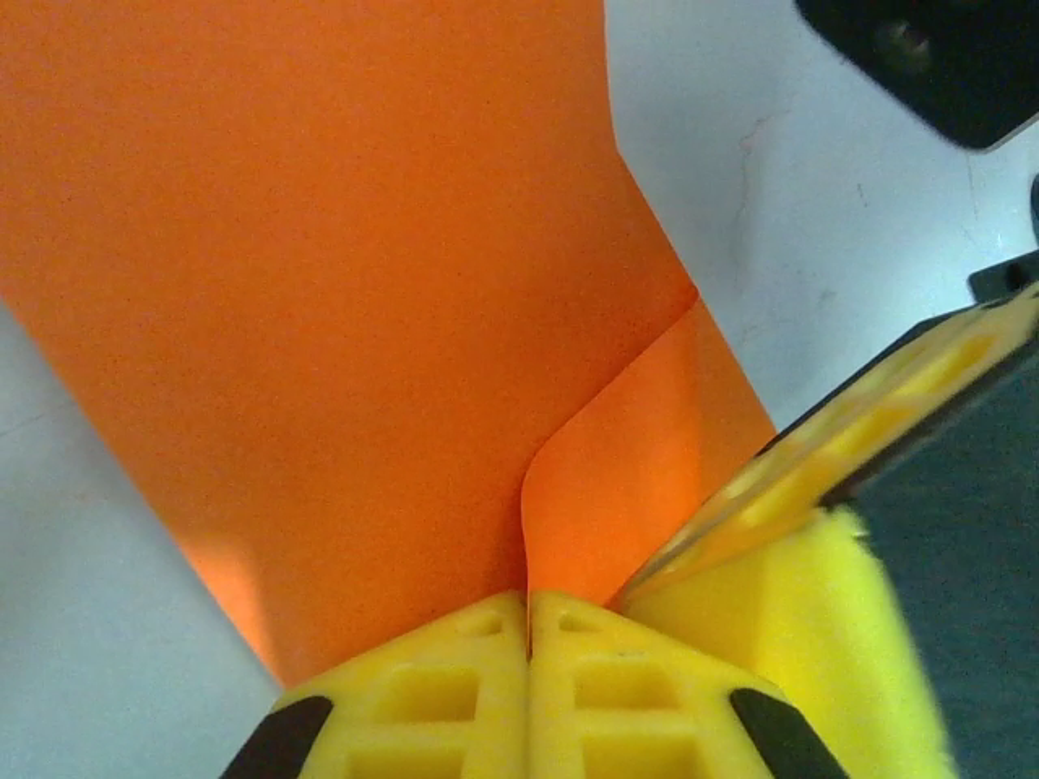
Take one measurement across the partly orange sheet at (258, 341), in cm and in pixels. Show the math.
Actual span ≈ 9.2 cm
Edge pixels: (39, 341), (651, 341)
Span in pixels = 651 − 39 = 612 px
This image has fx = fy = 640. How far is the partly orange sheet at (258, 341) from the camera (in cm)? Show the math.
Distance from the camera = focal length × actual span ÷ span in pixels = 640 × 9.2 ÷ 612 = 9.6 cm
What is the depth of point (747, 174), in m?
0.142
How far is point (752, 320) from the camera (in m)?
0.135
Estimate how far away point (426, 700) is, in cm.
7.3
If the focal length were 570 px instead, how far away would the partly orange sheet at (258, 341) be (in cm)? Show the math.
Distance from the camera = focal length × actual span ÷ span in pixels = 570 × 9.2 ÷ 612 = 8.6 cm
